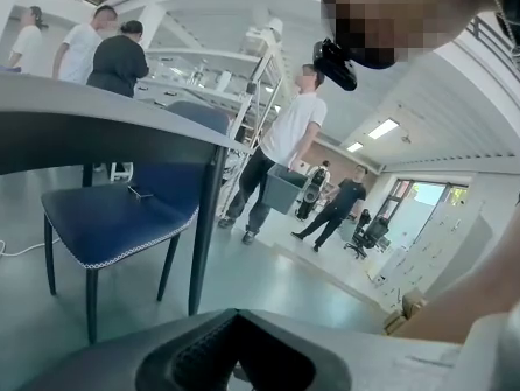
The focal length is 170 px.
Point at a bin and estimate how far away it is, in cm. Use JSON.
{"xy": [285, 183], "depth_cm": 112.2}
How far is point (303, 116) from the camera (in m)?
1.100
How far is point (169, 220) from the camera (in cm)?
56.2
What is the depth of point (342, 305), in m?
1.251
